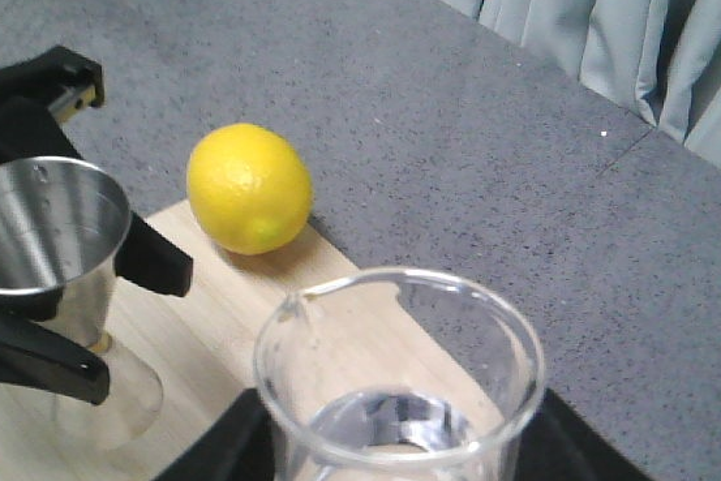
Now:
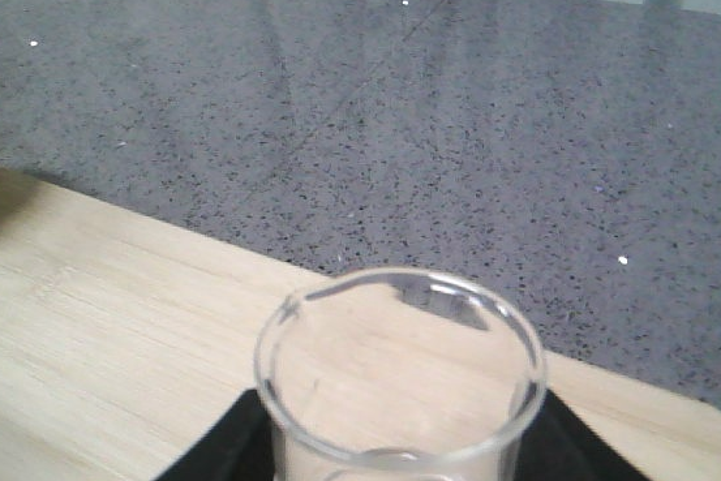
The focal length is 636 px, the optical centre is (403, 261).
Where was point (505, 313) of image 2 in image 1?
moved
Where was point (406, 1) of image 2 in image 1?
[604, 132]
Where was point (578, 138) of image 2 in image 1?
[715, 339]
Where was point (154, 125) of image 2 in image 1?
[391, 194]
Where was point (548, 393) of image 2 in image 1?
on the gripper
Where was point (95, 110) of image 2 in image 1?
[347, 159]
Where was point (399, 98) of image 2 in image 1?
[583, 240]
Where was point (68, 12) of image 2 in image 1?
[326, 33]
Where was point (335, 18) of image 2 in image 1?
[543, 129]
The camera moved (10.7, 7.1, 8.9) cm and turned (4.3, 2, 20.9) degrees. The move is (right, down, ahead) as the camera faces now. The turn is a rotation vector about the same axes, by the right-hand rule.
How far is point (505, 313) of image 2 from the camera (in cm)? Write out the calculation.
In image 1: it moved, so can't triangulate
Estimated depth ≈ 12.4 cm
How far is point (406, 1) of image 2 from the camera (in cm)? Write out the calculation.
In image 1: (604, 132)
Lens distortion: small
Without the rotation = (604, 132) rotated by (-4.3, -2, -20.9) degrees = (528, 124)
Disparity in y = 124 − 1 = 123 px
Pixels from centre = 124 − 261 = -137 px
Depth = (focal length × move down − pixels from centre × move ahead) ÷ disparity = (636 × 7.1 − (-137) × 8.9) ÷ 123 = (4515.6 − (-1219.3)) ÷ 123 = 5734.9 ÷ 123 = 46.6 cm
